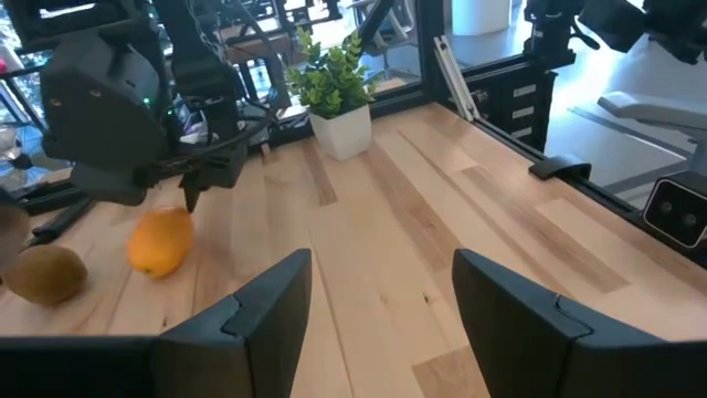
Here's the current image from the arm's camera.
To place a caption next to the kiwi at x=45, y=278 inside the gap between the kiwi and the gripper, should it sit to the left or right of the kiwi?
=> right
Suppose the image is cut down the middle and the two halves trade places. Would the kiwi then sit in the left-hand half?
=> no
